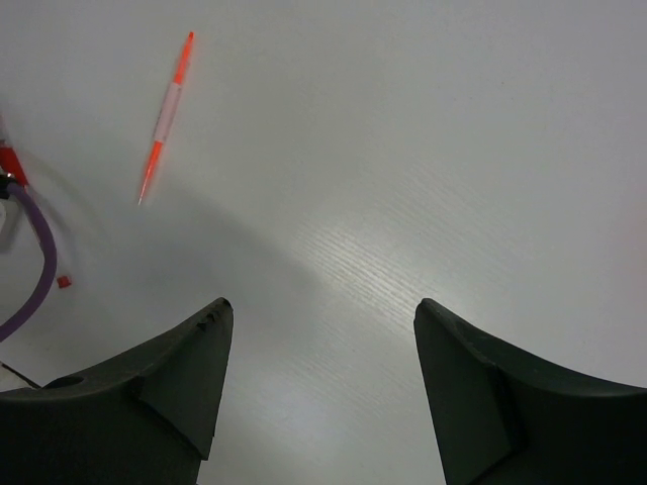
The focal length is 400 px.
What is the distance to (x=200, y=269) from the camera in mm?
316

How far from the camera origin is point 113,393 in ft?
0.219

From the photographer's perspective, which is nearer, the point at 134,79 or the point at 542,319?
the point at 134,79

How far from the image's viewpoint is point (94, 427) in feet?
0.198

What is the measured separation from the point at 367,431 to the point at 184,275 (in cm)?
19.7

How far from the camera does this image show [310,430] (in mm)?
324

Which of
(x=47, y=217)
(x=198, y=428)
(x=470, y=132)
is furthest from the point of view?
(x=470, y=132)

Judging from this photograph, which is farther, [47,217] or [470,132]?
[470,132]

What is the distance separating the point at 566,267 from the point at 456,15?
0.242m

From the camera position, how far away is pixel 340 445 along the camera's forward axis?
0.326 meters

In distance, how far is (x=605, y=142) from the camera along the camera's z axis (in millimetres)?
357

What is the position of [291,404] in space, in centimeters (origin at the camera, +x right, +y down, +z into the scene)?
(-3.0, 13.0, 32.3)

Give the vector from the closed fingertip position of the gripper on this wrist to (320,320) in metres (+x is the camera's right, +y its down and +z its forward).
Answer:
(-0.004, 0.039, 0.178)

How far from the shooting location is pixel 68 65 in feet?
1.006

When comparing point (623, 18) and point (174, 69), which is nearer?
point (174, 69)

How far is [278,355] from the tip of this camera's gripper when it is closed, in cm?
18.9

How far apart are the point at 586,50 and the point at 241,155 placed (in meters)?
0.324

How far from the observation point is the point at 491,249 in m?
0.343

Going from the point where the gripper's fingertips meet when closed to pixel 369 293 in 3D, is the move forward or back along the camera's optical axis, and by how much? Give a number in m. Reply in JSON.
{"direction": "forward", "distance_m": 0.182}

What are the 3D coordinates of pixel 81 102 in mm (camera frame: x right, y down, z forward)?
(-193, -112, 307)

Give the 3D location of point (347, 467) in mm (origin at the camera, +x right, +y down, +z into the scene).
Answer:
(16, 184, 327)

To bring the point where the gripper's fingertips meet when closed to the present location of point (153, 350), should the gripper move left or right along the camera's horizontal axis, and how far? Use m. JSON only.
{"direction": "left", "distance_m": 0.040}

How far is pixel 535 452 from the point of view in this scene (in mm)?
64

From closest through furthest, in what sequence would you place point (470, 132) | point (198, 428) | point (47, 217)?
1. point (198, 428)
2. point (47, 217)
3. point (470, 132)

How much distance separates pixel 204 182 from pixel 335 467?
10.08 inches

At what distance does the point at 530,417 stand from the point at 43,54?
1.284ft

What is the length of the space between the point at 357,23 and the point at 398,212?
16.3cm
